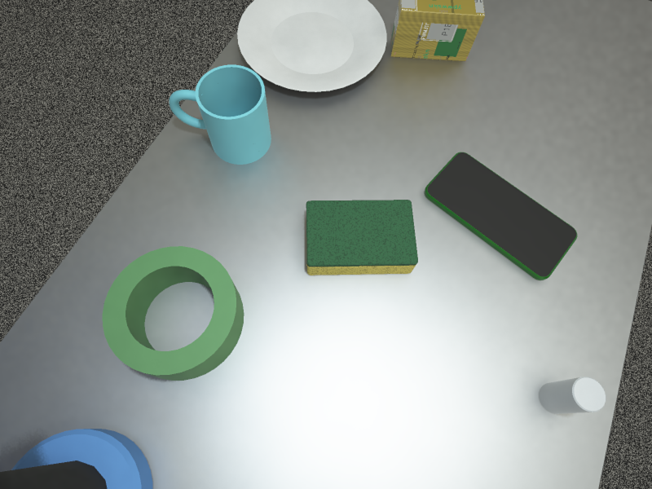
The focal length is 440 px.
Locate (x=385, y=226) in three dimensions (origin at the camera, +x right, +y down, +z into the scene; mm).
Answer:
(59, -17, 439)

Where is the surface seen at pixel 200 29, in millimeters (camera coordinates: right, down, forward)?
(-510, -869, 1782)

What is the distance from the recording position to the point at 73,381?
0.404 meters

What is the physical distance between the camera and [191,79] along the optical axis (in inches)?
66.29

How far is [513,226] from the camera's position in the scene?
47.0 centimetres

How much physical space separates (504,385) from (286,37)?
480 mm

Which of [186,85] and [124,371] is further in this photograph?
[186,85]

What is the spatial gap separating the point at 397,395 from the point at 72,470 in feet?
0.871

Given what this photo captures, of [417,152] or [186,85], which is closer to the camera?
[417,152]

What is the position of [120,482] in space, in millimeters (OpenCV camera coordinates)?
(-161, 186, 344)

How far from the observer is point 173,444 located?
0.387m

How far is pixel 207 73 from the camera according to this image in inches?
17.49

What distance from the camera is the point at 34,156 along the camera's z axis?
1.531m

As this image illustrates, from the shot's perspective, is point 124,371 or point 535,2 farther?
point 535,2

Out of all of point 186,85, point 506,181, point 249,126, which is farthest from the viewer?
point 186,85

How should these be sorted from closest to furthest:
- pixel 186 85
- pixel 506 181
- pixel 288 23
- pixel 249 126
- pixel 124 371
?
pixel 124 371, pixel 249 126, pixel 506 181, pixel 288 23, pixel 186 85

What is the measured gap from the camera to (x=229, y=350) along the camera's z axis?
0.408 metres

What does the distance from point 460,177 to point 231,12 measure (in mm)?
1688

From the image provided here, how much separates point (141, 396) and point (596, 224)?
50.0cm

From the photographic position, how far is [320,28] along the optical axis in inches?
22.67

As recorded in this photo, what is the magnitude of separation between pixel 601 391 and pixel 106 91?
1798mm

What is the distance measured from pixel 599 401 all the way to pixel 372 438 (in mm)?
189

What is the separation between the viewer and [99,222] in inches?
18.29
